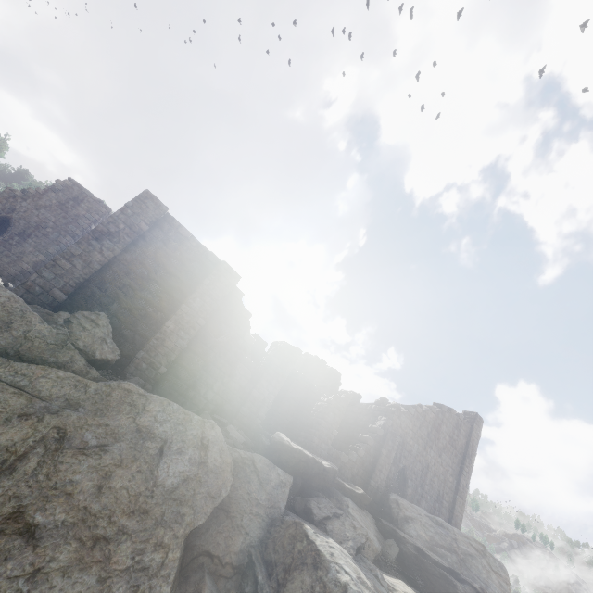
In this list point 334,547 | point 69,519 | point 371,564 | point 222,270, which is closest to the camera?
point 69,519

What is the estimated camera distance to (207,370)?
46.3 ft

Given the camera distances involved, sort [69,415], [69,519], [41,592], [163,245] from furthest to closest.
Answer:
[163,245], [69,415], [69,519], [41,592]

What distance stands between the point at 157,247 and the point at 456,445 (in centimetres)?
2642

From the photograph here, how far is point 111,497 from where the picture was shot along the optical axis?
697cm

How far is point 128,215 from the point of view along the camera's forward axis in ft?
43.0

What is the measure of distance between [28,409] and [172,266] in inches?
315

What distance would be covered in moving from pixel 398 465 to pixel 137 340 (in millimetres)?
18491

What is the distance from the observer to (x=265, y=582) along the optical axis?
305 inches

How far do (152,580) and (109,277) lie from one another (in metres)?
10.4

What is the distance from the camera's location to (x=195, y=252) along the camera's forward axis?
14.7 metres

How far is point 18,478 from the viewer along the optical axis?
20.6 feet

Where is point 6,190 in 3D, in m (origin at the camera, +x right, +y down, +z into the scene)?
(-23.36, -8.53, 23.84)

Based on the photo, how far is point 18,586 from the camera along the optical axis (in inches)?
214

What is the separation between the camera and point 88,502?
669 cm

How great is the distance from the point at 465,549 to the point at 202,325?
59.6 ft

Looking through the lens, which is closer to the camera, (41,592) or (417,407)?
(41,592)

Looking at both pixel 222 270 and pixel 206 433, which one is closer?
pixel 206 433

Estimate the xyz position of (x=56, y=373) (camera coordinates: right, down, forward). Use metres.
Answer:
(-6.53, 2.10, 8.05)

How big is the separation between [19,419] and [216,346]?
800cm

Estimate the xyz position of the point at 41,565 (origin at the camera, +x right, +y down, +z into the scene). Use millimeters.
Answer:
(-4934, 5202, 5730)

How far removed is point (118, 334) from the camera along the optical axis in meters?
12.4

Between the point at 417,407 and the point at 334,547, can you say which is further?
the point at 417,407
